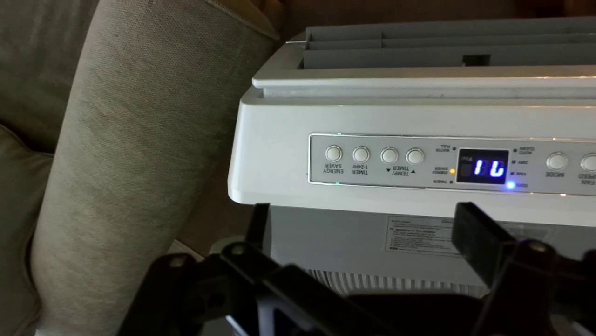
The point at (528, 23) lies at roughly 0.330 metres from the camera.
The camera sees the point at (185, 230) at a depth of 1.462 metres.
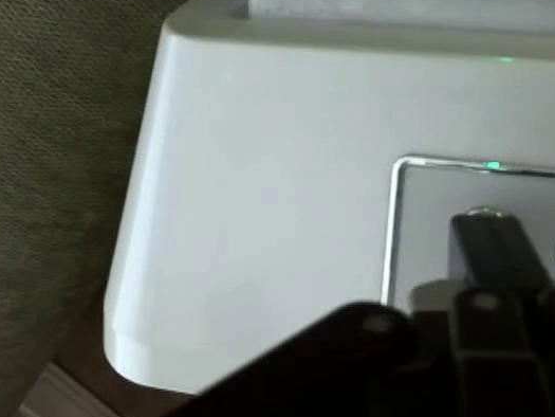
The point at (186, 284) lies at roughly 0.224 metres from the camera.
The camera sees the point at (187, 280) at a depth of 0.224 metres.
